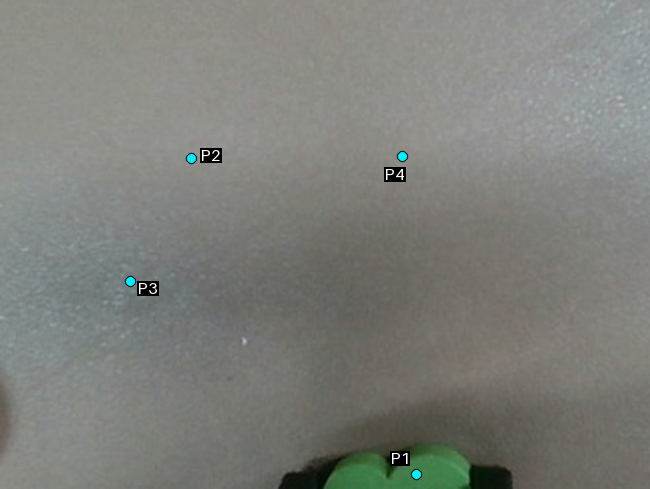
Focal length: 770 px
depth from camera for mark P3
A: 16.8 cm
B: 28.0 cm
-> A
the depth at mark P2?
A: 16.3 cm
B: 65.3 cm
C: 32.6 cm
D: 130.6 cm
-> A
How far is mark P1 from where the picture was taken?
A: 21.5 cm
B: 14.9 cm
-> B
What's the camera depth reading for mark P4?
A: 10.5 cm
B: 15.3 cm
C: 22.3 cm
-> B
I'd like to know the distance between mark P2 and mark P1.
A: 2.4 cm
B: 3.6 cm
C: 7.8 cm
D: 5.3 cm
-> C
